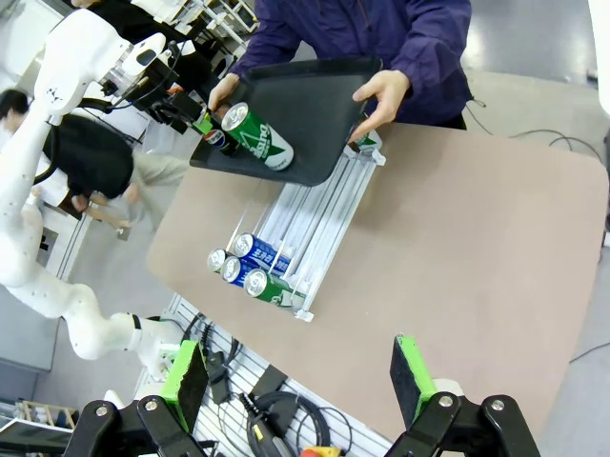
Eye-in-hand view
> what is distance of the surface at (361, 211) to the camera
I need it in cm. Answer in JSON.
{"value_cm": 70.9}
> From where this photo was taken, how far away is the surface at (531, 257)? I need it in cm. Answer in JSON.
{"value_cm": 49.5}
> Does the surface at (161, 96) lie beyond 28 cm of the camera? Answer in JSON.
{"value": true}
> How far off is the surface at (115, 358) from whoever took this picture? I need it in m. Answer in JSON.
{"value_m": 2.656}
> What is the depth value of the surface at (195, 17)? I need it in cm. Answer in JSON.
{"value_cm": 247.5}
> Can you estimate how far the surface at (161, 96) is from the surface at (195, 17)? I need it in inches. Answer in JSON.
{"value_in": 104.1}
